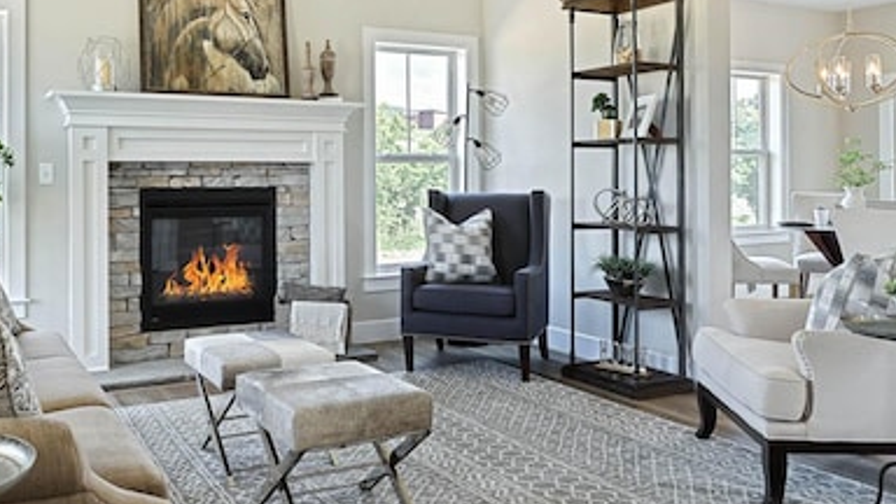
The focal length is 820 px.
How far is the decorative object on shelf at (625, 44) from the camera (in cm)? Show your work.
Endpoints: (624, 18), (624, 63)
Physical span ≈ 27.4 cm
Span in pixels = 63 - 18 = 45 px
Distance from the camera = focal length * physical span / span in pixels = 820 * 27.4 / 45 = 499.3 cm
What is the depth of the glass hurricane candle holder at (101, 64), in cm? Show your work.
Endpoints: (101, 36), (101, 91)
Physical span ≈ 32.7 cm
Span in pixels = 91 - 36 = 55 px
Distance from the camera = focal length * physical span / span in pixels = 820 * 32.7 / 55 = 487.5 cm
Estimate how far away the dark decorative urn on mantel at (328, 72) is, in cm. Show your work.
Endpoints: (327, 39), (329, 97)
Physical span ≈ 37.9 cm
Span in pixels = sqrt((329 - 327)^2 + (97 - 39)^2) = 58 px
Distance from the camera = focal length * physical span / span in pixels = 820 * 37.9 / 58 = 535.8 cm
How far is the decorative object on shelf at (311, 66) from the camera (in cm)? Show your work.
Endpoints: (310, 41), (310, 99)
Physical span ≈ 38.2 cm
Span in pixels = 99 - 41 = 58 px
Distance from the camera = focal length * physical span / span in pixels = 820 * 38.2 / 58 = 540.1 cm
